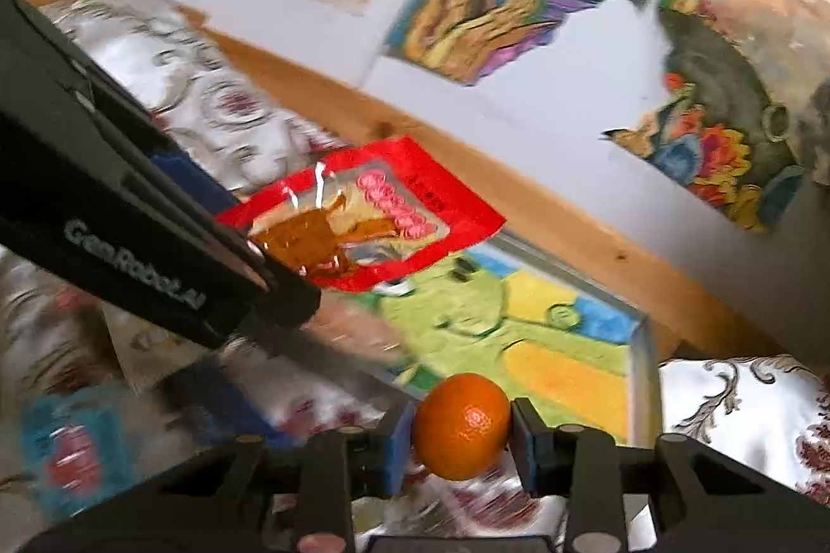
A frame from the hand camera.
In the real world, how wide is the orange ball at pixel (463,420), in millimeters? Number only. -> 28
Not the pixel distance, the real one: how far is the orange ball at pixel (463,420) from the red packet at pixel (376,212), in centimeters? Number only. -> 10.0
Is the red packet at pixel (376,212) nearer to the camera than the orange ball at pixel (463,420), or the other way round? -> orange ball
